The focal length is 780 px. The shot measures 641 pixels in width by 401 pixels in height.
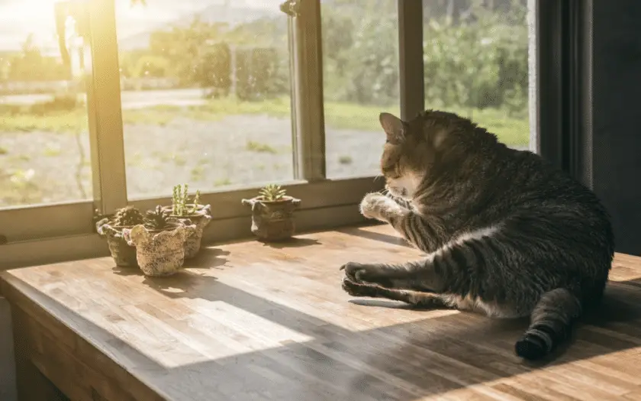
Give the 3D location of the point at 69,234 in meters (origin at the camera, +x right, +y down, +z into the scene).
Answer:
(-0.91, 0.13, 2.84)

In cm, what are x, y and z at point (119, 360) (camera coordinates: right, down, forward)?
(-44, 35, 172)

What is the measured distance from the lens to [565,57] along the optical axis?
3863 mm

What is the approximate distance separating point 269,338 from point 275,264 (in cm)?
80

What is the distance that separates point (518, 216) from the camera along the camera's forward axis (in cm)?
209

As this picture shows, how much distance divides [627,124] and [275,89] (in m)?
1.82

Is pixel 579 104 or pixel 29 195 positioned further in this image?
pixel 579 104

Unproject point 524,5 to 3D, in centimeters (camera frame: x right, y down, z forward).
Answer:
(102, -97, 390)

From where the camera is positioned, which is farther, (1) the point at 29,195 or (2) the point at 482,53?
(2) the point at 482,53

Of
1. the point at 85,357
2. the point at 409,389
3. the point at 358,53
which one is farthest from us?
the point at 358,53

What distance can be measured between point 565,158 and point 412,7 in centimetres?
116

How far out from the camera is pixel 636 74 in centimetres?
387

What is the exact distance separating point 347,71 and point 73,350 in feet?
6.11

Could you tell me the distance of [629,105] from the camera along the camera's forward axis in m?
3.87

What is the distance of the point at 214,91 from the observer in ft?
10.2

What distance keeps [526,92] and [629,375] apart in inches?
101

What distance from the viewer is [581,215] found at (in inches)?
81.4

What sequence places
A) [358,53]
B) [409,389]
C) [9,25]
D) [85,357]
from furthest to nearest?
[358,53] → [9,25] → [85,357] → [409,389]

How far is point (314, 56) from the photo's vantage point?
328cm

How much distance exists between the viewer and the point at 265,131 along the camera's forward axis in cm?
325

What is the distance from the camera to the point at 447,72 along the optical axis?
3662mm

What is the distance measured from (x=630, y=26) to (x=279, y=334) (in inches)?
110

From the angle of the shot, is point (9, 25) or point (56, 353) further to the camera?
point (9, 25)
